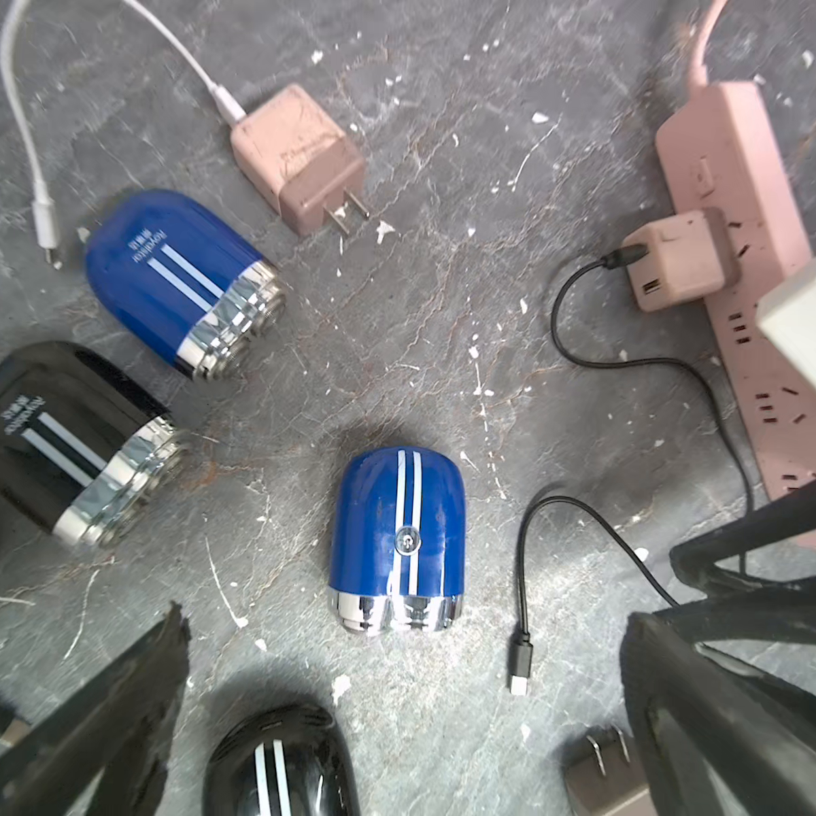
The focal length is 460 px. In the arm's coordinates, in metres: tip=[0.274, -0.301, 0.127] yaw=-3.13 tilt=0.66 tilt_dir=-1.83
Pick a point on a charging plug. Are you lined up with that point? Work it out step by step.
Charging plug: pixel (689, 264)
Going straight down, the gripper lands at: (360, 567)
Error right in the picture ≈ 0.161 m
Error up in the picture ≈ 0.128 m
Picture right, in the arm's axes = (cos(yaw), sin(yaw)) = (cos(-3.13), sin(-3.13)) = (-1.000, -0.012)
Picture up, in the arm's axes = (-sin(yaw), cos(yaw)) = (0.012, -1.000)
Move = error right × picture right + error up × picture up = 0.161 × (-1.000, -0.012) + 0.128 × (0.012, -1.000) = (-0.159, -0.130) m
Goal = tip + move = (0.274, -0.301) + (-0.159, -0.130) = (0.115, -0.431) m
Length of the move = √((-0.159)² + (-0.130)²) = 0.205 m
Lined up (within 0.02 m)? 0.205 ≥ 0.02, so no
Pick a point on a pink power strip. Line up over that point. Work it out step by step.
Pink power strip: pixel (717, 145)
Going straight down, the gripper lands at: (360, 567)
Error right in the picture ≈ 0.180 m
Error up in the picture ≈ 0.188 m
Picture right, in the arm's axes = (cos(yaw), sin(yaw)) = (cos(-3.13), sin(-3.13)) = (-1.000, -0.012)
Picture up, in the arm's axes = (-sin(yaw), cos(yaw)) = (0.012, -1.000)
Move = error right × picture right + error up × picture up = 0.180 × (-1.000, -0.012) + 0.188 × (0.012, -1.000) = (-0.178, -0.190) m
Goal = tip + move = (0.274, -0.301) + (-0.178, -0.190) = (0.096, -0.491) m
Length of the move = √((-0.178)² + (-0.190)²) = 0.260 m
Lined up to begin with (within 0.02 m)? 0.260 ≥ 0.02, so no
